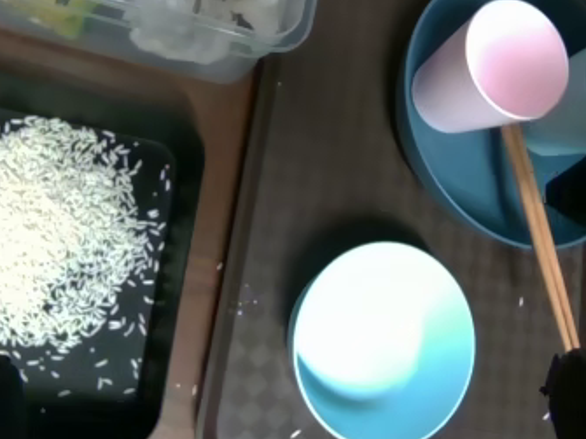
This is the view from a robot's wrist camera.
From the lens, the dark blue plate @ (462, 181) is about 42 centimeters away.
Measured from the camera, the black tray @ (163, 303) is 34 centimeters away.
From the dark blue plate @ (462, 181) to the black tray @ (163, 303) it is 23 centimeters.
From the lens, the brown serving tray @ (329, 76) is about 39 centimeters away.
